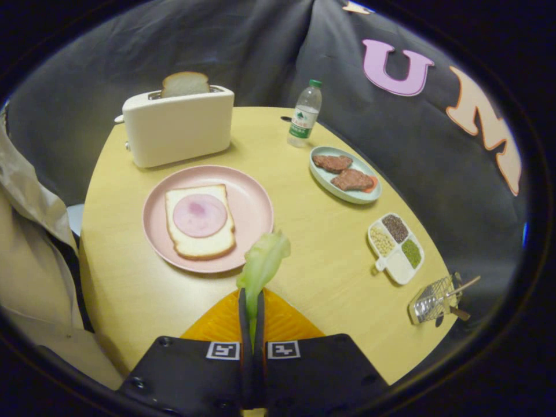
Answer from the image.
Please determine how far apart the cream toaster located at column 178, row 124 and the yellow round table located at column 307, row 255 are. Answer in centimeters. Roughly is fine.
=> 34 cm
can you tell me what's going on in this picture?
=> a gripper is holding a piece of lettuce over a yellow table set with a toaster, a bottle and several dishes of food.
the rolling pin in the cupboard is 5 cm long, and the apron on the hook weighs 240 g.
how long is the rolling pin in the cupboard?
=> the rolling pin is 5 cm long.
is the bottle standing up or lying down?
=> it's standing upright.
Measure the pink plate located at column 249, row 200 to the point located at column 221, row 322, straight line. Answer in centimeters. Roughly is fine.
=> 26 cm
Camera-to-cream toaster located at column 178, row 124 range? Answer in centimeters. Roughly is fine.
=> 27 cm
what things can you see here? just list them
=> toaster, bread, plates, ham slice, meat patties, lettuce, bottle, divided dish, metal grater, letter decorations, gripper
